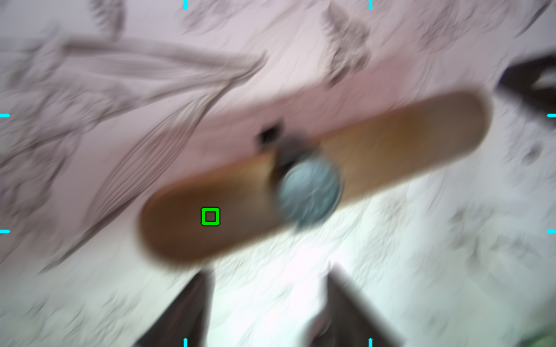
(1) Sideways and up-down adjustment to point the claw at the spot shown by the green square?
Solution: left: 1.3 inches, up: 0.6 inches
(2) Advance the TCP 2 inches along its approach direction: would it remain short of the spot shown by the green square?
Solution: no
